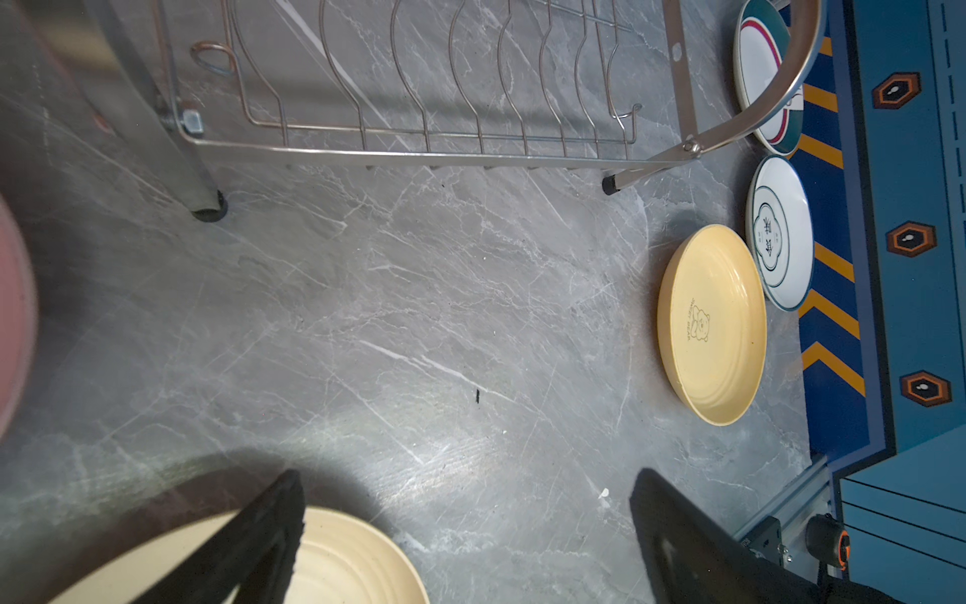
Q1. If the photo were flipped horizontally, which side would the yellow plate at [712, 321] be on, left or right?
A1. Left

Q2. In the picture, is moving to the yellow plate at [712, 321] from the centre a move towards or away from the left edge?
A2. Away from

